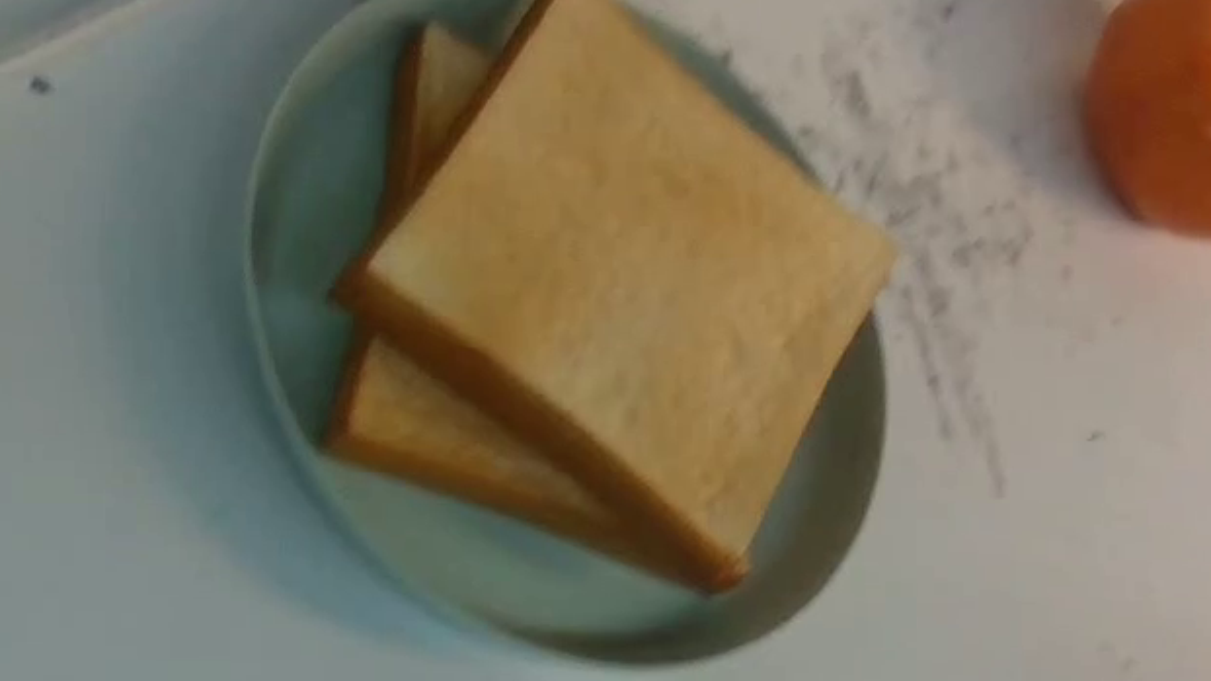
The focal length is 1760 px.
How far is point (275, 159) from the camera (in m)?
0.427
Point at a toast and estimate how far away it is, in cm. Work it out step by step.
Position in the image: (619, 274)
Opposite edges: (455, 132), (814, 411)
Size in pixels = √((814 − 455)² + (411 − 132)²) = 455 px
True size ≈ 11.2 cm
Depth = focal length × true size / size in pixels = 1760 × 11.2 / 455 = 43.3 cm
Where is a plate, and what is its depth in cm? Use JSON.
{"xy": [506, 582], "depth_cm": 42.3}
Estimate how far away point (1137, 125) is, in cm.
53.7
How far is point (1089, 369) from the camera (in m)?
0.545
